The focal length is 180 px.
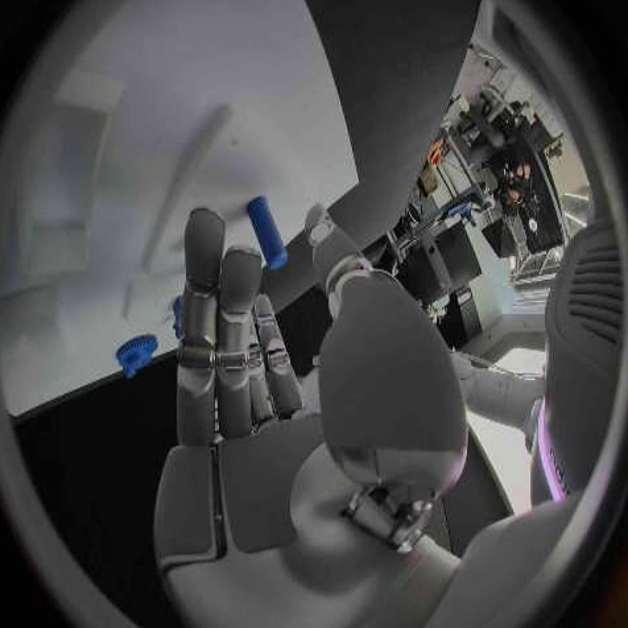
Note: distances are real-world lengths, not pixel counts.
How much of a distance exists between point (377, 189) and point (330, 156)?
14.5cm

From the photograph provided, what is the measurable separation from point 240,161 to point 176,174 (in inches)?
1.45

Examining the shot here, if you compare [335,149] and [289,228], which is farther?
[289,228]

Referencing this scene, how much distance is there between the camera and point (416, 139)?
0.503ft

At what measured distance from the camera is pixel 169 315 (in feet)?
0.566

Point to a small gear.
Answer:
(135, 351)

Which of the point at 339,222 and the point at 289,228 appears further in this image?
the point at 339,222

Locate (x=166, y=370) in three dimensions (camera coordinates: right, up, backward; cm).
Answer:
(-58.1, -18.0, -53.9)

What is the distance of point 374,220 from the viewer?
1.190 ft

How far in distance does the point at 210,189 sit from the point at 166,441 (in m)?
0.733

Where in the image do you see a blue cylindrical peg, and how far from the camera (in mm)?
(268, 231), 111 mm

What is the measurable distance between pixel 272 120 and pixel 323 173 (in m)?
0.075

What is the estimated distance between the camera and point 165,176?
5.8cm

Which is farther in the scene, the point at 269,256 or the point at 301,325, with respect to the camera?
the point at 301,325

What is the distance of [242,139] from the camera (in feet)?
0.233

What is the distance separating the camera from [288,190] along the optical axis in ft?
0.431

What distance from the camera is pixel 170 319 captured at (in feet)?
0.601

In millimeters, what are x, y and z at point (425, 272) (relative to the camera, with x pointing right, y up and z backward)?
(717, 212, -998)

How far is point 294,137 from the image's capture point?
3.57 inches
